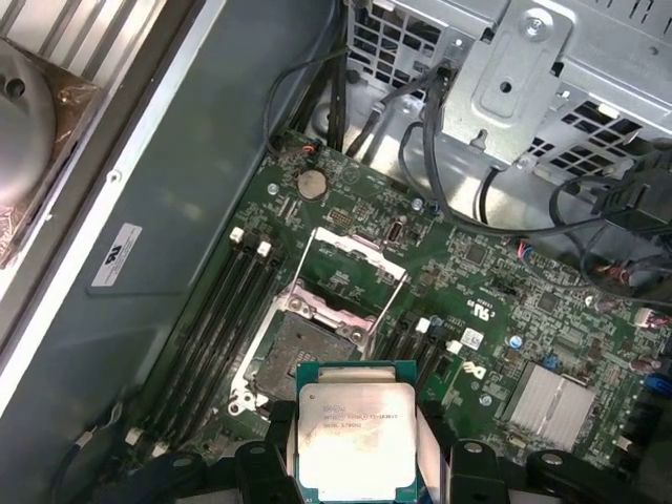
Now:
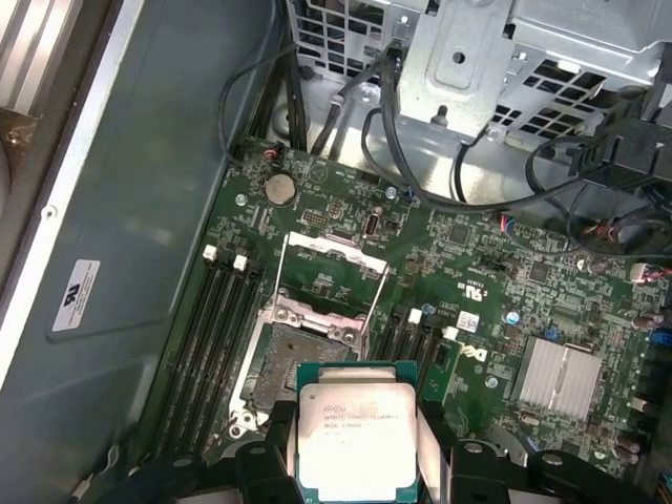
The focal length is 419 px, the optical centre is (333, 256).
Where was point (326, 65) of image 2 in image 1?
[373, 72]
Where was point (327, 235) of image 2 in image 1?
[352, 236]
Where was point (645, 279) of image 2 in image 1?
[648, 325]
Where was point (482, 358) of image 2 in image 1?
[480, 376]
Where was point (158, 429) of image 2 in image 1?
[160, 395]
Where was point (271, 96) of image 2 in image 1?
[315, 94]
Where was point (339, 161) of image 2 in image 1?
[372, 166]
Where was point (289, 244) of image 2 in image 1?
[315, 238]
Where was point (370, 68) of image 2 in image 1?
[415, 82]
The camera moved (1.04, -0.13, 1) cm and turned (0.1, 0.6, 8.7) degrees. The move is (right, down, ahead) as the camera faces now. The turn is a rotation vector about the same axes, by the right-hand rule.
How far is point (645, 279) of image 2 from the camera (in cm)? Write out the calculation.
Same point in image 1: (648, 325)
Lens distortion: small
With the camera's turn undone = (648, 325) rotated by (-0.1, -0.6, -8.7) degrees = (648, 277)
Disparity in x = 648 - 645 = 3 px, too small to triangulate
Depth: about 27.1 cm
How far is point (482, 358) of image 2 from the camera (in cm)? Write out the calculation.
Same point in image 1: (480, 376)
Lens distortion: small
With the camera's turn undone = (480, 376) rotated by (-0.1, -0.6, -8.7) degrees = (492, 353)
Disparity in x = 492 - 482 = 10 px
Pixels from centre = 492 - 333 = 159 px
Depth = (focal length * move right - pixels from centre * move ahead) / disparity = (419 * 1.04 - 159 * 1) / 10 = (435.76 - 159) / 10 = 276.76 / 10 = 27.7 cm
